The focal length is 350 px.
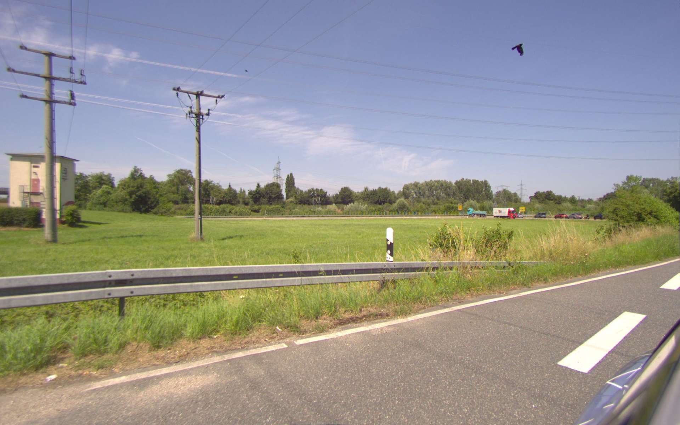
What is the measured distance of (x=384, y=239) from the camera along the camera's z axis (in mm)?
31844

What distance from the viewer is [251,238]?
122 ft

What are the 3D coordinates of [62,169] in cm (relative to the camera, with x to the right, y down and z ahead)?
(-4298, -597, 5528)

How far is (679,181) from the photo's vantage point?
6889cm

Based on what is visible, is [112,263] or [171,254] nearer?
[112,263]

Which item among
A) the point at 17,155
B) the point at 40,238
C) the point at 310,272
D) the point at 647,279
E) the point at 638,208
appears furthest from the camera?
the point at 17,155

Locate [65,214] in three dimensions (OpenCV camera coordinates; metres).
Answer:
(-40.80, 0.84, 53.13)

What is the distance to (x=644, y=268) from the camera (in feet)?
30.7

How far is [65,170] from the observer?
56354 mm

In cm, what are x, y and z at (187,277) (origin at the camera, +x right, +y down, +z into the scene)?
(-610, 273, 1447)

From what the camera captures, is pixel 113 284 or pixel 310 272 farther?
pixel 310 272

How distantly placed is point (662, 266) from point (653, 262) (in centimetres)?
85

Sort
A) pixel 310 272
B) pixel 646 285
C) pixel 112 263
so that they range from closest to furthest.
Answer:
pixel 646 285
pixel 310 272
pixel 112 263

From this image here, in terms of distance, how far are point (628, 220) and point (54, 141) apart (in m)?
48.0

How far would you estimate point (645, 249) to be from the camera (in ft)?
38.5

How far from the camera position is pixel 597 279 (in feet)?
24.9

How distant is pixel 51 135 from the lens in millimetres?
31940

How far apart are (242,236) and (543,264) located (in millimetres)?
34434

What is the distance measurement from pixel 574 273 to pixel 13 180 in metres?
70.7

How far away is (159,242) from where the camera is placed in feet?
111

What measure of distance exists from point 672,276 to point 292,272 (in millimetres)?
13166

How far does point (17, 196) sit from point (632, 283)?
7134 cm

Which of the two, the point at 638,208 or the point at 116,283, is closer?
the point at 116,283
